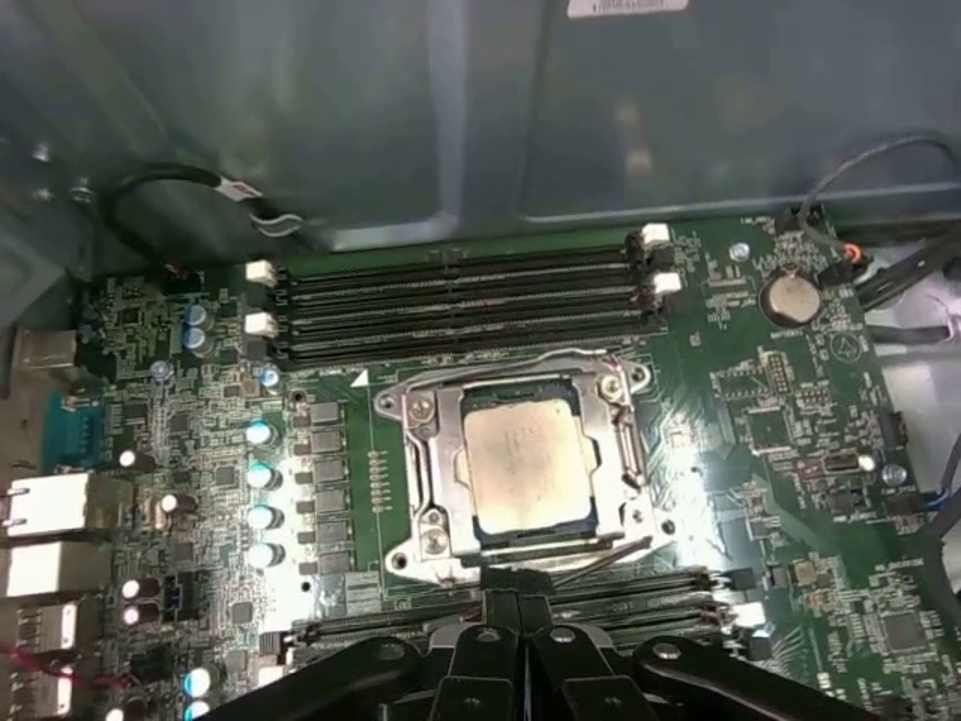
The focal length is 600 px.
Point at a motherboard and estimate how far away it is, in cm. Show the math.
Location: (322, 449)
Opposite edges: (42, 470), (910, 468)
Apparent size = √((910 - 42)² + (470 - 468)²) = 868 px
Real size ≈ 31.0 cm
Distance from the camera = focal length × real size / apparent size = 600 × 31.0 / 868 = 21.4 cm
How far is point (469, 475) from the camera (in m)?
0.208
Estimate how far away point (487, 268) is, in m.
0.234
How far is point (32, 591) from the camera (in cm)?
17.3
